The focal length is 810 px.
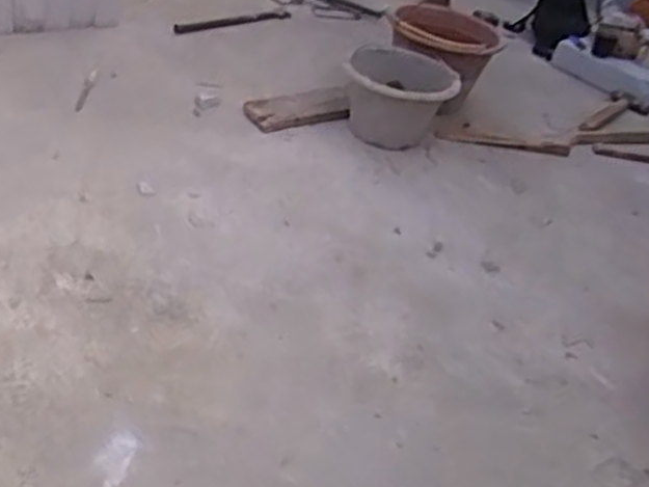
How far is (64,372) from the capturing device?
3.565ft

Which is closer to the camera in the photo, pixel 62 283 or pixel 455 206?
pixel 62 283

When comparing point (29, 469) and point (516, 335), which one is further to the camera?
point (516, 335)

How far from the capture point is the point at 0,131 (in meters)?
1.548

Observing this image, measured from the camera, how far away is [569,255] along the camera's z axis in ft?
5.065

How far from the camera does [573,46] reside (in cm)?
217.3

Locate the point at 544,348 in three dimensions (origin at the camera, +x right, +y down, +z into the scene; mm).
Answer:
(332, 158, 1286)

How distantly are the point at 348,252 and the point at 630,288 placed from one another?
50.8 cm

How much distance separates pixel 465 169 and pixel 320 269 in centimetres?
49.7

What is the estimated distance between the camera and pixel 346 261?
139.0cm

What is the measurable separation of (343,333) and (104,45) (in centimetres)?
110.1

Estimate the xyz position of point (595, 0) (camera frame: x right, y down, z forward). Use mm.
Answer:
(738, -671, 2286)

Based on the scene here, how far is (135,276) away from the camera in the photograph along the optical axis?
127.6cm

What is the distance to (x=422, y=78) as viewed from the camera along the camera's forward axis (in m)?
1.744

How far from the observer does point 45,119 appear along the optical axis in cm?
160.8

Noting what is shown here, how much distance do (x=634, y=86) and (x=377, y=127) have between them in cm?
71.3

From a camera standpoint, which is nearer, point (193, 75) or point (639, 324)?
point (639, 324)

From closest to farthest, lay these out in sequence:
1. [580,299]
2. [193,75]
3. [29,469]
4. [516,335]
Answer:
[29,469] < [516,335] < [580,299] < [193,75]

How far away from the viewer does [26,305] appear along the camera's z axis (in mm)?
1171

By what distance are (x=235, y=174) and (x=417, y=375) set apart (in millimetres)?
570

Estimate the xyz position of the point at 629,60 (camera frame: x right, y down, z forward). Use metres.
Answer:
(0.744, -0.452, 2.061)

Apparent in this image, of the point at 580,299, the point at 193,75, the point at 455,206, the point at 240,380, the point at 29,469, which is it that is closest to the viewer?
the point at 29,469

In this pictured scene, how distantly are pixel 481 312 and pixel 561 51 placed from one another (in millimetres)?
1126
